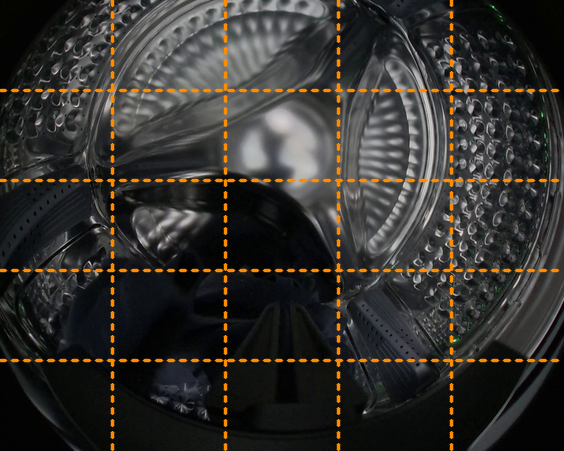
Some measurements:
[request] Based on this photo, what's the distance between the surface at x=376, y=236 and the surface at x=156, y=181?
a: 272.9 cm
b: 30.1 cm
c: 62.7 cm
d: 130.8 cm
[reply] b
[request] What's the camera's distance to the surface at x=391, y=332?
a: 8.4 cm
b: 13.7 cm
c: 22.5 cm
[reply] b
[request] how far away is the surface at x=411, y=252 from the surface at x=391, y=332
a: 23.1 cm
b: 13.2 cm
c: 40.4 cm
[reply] b
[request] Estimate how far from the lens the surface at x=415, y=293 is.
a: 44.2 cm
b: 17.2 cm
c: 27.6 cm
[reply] b
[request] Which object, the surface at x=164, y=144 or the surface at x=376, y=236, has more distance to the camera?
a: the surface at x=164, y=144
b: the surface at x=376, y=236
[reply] b
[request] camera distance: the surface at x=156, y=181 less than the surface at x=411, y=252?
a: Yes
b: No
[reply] a
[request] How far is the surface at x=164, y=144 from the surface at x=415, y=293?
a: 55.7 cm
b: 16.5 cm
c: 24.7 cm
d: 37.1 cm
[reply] d
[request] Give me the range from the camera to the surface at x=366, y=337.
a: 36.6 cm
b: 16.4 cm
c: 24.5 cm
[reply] b
